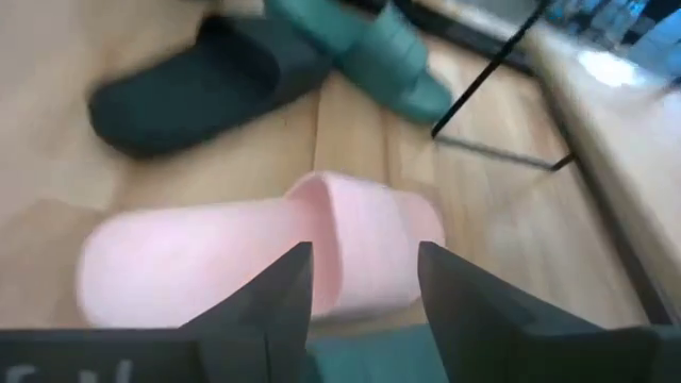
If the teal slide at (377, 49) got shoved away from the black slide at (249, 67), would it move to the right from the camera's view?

yes

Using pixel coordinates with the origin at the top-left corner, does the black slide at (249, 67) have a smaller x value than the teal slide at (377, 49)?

yes

